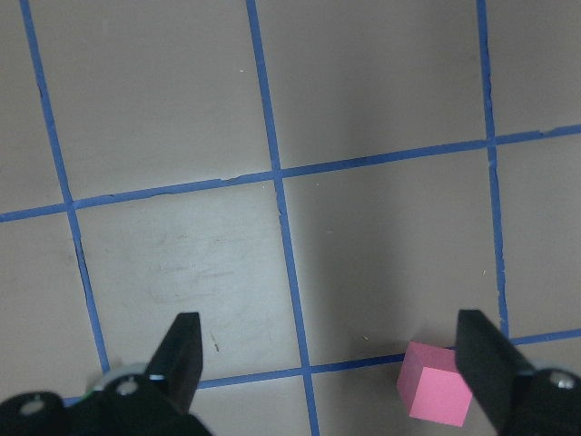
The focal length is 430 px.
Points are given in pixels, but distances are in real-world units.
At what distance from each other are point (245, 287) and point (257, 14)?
0.301 meters

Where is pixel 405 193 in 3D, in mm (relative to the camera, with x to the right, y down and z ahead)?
(121, -26, 479)

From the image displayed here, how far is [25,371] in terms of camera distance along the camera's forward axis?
514 mm

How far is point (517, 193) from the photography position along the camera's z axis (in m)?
0.478

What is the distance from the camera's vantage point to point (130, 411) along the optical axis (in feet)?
0.295

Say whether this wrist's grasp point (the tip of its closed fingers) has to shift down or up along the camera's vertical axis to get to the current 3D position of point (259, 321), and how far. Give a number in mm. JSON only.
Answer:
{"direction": "down", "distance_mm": 85}

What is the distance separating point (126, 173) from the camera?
1.564 ft

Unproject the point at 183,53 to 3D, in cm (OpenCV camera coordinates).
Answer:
(-12.3, -17.6, 45.6)

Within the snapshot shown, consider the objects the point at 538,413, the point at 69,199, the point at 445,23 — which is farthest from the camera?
the point at 69,199

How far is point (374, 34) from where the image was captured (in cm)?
45.2

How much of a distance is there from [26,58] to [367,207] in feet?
1.332

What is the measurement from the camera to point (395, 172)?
0.475 metres

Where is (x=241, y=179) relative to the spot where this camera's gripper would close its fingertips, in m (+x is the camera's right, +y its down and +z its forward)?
(-0.074, -0.080, 0.318)

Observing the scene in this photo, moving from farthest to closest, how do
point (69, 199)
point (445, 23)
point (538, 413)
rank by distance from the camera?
point (69, 199)
point (445, 23)
point (538, 413)

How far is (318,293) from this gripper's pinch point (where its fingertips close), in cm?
34.2

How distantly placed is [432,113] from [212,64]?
244 mm

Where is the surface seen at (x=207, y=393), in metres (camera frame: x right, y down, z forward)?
(-0.110, 0.216, 0.518)

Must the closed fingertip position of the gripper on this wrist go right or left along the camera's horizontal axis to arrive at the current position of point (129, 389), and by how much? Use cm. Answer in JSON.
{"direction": "left", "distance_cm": 5.0}

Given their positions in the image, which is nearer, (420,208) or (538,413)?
(538,413)

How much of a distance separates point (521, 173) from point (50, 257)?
54.6 centimetres

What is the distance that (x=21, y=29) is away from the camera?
0.453 meters

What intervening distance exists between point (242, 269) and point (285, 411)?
187 mm

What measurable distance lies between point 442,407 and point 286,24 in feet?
1.441

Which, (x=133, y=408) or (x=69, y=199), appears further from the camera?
(x=69, y=199)

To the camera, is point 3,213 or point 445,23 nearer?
point 445,23

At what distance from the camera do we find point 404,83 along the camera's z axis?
460 mm

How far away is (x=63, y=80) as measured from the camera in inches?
18.14
